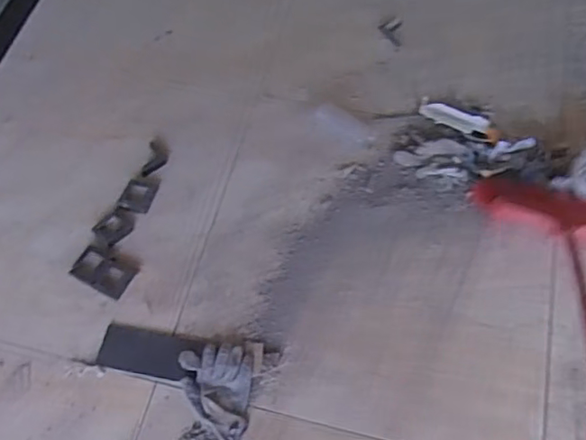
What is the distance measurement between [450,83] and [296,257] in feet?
1.956

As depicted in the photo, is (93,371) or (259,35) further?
(259,35)

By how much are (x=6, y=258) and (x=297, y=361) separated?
67.5 cm

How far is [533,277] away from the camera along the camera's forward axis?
1225mm

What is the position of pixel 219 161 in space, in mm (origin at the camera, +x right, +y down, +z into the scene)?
(-174, -137, 1364)

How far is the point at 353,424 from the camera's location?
44.50 inches

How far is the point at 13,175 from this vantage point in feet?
4.452

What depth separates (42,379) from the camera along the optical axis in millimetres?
1190

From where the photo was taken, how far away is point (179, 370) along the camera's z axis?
3.875 ft

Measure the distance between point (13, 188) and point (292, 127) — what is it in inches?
26.35

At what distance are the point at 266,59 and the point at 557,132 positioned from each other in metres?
0.720

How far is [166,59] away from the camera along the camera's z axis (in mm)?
1470

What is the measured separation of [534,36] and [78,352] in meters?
1.312

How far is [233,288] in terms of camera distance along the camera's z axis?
1.258 m

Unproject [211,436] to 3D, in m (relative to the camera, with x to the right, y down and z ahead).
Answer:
(-0.160, 0.425, 1.130)

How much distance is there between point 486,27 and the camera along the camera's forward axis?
142.6cm

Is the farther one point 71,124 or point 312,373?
point 71,124

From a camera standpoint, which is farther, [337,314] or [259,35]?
[259,35]

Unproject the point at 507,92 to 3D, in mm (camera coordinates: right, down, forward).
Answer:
(522, -311, 1409)

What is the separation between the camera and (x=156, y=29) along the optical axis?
58.83 inches

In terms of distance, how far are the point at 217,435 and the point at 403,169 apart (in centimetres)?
70.2
